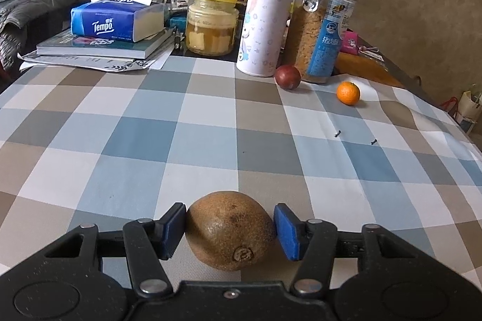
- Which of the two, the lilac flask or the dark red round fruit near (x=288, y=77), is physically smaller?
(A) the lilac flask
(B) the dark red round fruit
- (B) the dark red round fruit
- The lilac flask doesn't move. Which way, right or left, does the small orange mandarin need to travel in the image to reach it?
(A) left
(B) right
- (A) left
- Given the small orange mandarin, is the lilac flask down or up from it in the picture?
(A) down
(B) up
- (B) up
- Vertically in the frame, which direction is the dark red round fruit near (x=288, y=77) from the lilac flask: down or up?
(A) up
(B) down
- (B) down
